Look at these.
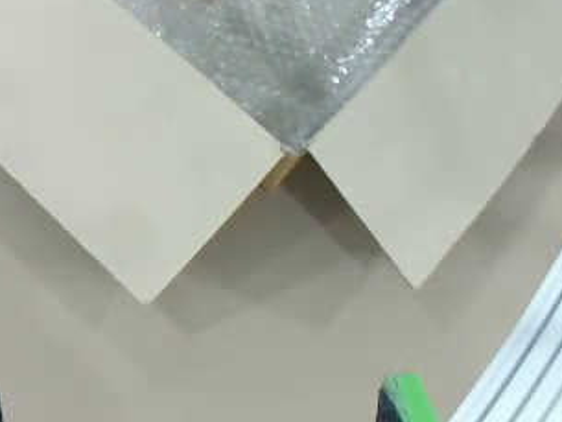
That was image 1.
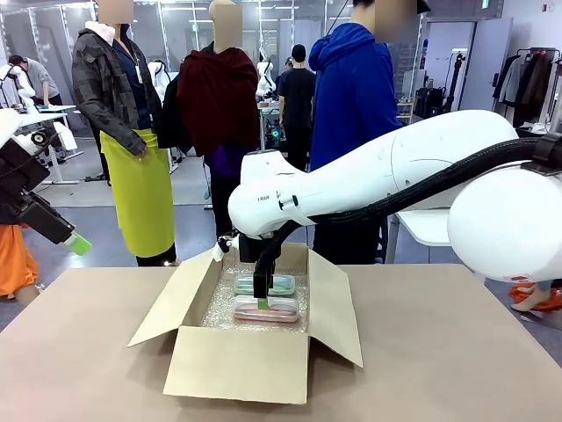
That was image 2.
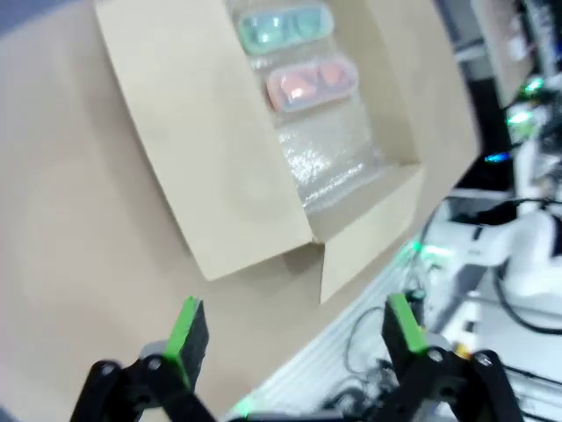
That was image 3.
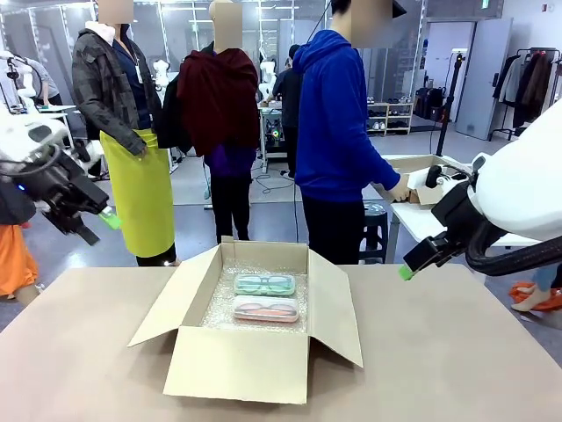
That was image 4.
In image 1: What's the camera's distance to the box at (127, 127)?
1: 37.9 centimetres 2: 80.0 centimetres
1

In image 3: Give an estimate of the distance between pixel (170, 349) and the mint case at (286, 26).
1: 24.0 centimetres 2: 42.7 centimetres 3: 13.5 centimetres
2

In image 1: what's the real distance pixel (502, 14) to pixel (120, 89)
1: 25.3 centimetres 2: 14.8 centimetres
1

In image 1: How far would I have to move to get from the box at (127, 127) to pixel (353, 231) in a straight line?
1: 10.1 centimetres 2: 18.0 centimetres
2

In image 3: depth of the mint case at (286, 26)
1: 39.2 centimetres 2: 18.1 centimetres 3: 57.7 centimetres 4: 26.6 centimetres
1

